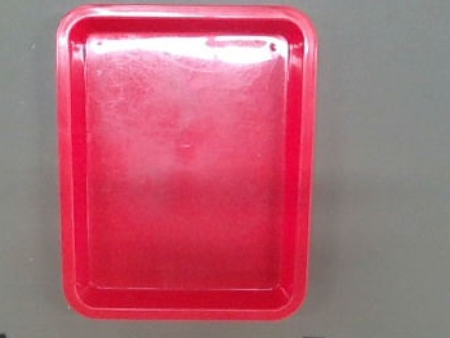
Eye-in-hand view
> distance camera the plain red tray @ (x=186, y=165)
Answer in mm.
550 millimeters.
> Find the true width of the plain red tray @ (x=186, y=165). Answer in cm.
26.4 centimeters.
